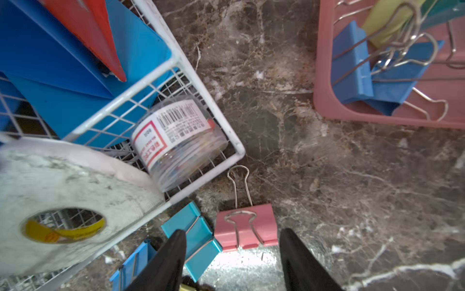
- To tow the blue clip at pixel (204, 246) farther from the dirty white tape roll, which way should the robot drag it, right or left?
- Right
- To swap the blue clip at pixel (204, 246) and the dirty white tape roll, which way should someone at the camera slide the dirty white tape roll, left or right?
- Right
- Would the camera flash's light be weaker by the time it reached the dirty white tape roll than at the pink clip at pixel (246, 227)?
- No
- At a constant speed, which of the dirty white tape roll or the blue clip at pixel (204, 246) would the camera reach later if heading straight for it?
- The blue clip
